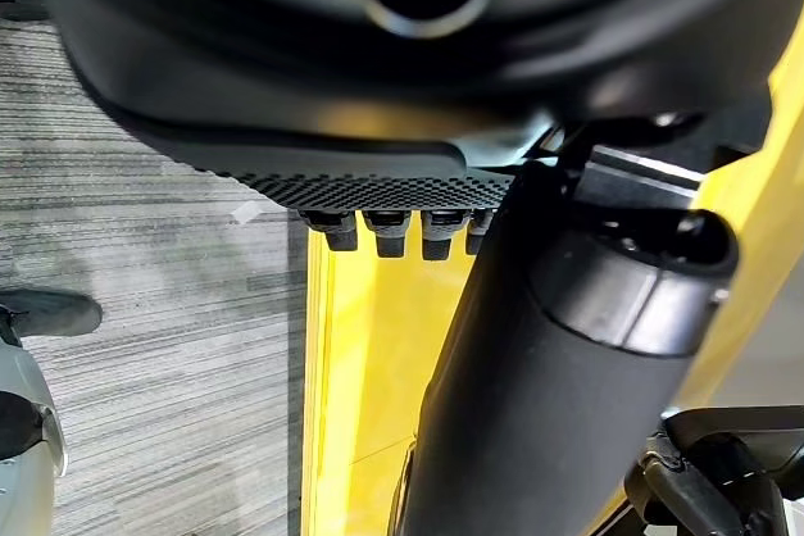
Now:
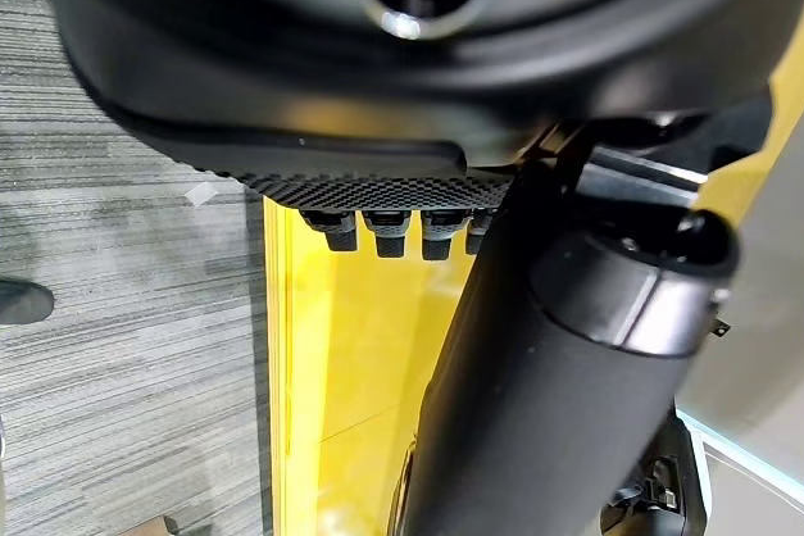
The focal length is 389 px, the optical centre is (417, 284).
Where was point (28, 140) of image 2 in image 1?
[87, 158]
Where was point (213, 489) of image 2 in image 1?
[241, 508]
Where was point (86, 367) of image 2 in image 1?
[128, 380]
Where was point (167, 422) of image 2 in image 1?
[201, 437]
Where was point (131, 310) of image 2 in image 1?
[174, 325]
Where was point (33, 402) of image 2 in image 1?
[76, 413]
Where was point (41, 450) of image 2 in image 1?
[80, 462]
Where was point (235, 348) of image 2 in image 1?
[271, 364]
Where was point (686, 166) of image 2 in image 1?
on the gripper
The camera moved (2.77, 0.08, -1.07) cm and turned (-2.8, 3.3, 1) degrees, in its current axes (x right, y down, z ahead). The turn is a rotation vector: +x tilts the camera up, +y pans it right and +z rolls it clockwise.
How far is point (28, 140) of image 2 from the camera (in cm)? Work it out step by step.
In image 1: (87, 158)
Lens distortion: small
With the camera's turn undone = (87, 158) rotated by (2.8, -3.3, -1) degrees = (37, 136)
Shift in x = 37 − 28 = 9 px, too small to triangulate
Depth ≈ 47.0 cm
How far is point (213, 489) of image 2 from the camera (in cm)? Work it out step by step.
In image 1: (241, 508)
Lens distortion: small
With the camera's turn undone = (241, 508) rotated by (2.8, -3.3, -1) degrees = (222, 492)
Shift in x = 222 − 213 = 9 px, too small to triangulate
Depth ≈ 88.0 cm
